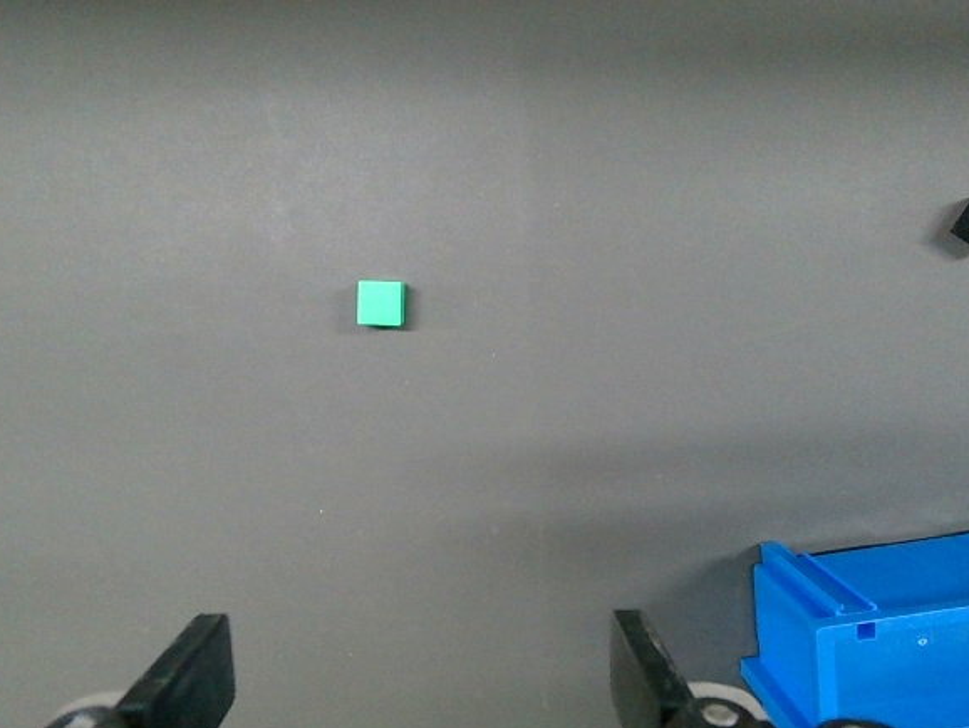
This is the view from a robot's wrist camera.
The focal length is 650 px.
Suppose a robot must pull the empty blue bin located at x=879, y=656, not push it, so it lines up with the image centre. Which side of the empty blue bin located at x=879, y=656 should the gripper hold, left or right? Return JSON. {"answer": "left"}
Does a rightward nudge carry the empty blue bin located at x=879, y=656 away from the centre or toward the centre of the image? Return JSON. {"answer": "away from the centre"}
